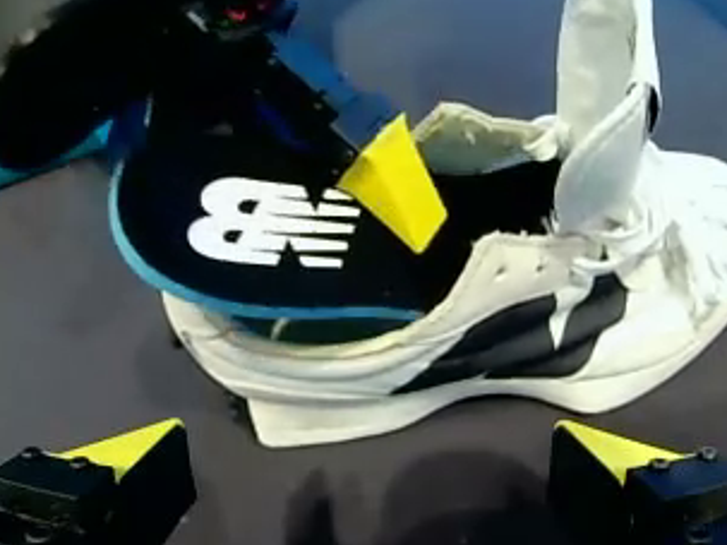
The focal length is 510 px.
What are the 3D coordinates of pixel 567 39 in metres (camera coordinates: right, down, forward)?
(0.066, -0.074, 0.142)

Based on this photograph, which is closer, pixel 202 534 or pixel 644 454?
pixel 644 454

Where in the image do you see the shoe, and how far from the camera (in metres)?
(572, 298), 0.171 metres

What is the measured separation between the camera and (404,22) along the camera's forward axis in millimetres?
405

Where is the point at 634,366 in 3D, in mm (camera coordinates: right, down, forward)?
(115, 42, 193)

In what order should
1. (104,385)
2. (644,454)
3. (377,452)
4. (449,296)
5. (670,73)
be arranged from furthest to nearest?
(670,73) → (104,385) → (377,452) → (449,296) → (644,454)

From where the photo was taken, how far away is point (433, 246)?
0.562ft

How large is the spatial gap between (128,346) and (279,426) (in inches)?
4.66

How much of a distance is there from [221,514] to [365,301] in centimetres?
14.5

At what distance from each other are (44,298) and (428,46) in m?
0.353

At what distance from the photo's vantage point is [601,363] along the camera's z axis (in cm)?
19.1

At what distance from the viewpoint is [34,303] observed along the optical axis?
0.310 meters

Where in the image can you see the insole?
(255, 238)

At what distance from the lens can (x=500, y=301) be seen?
156 mm

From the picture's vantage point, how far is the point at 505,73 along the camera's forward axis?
348 mm

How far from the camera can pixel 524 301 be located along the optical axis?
0.162 meters

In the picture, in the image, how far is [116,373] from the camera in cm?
27.1

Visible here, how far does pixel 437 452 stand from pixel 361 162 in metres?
0.141

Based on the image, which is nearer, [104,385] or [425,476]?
[425,476]
